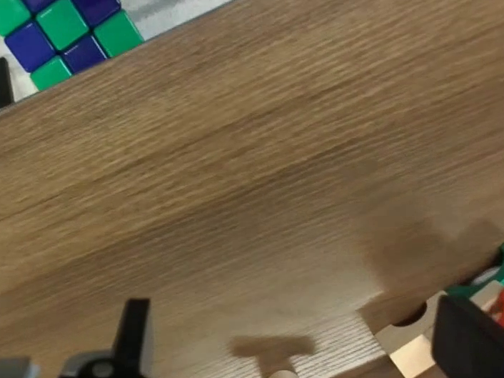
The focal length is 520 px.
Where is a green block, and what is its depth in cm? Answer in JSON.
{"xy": [118, 36], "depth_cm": 80.2}
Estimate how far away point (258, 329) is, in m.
0.396
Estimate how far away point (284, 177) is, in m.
0.352
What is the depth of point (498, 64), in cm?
33.6
